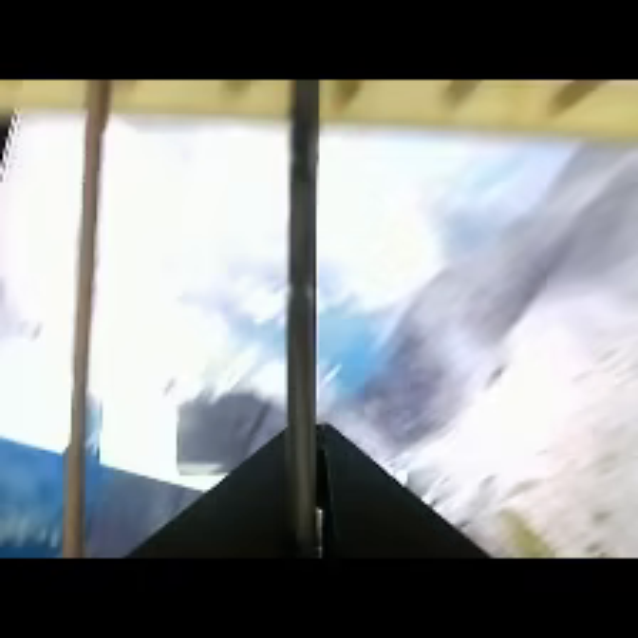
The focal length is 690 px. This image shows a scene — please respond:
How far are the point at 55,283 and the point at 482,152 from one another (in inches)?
6.94

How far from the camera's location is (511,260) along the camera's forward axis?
0.282 m

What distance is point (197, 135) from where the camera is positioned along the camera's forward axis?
26.0 cm

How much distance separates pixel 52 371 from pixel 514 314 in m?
0.188

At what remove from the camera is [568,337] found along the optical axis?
0.288 m

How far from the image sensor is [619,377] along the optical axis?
11.45 inches

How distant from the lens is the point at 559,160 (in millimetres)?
278

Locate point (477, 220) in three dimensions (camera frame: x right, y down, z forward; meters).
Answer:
(0.073, -0.044, 0.278)

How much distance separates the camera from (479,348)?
285 mm

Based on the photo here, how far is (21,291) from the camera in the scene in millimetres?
263

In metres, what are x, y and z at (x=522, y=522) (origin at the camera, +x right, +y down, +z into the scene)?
(0.096, 0.083, 0.293)

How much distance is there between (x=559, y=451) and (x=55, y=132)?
241 mm

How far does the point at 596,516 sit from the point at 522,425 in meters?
0.053

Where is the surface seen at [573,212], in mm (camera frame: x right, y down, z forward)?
(113, -48, 281)

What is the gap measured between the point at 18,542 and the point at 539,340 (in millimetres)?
228

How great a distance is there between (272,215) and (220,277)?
31 mm

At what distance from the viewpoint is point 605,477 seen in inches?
11.57

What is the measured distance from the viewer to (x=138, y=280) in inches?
10.49
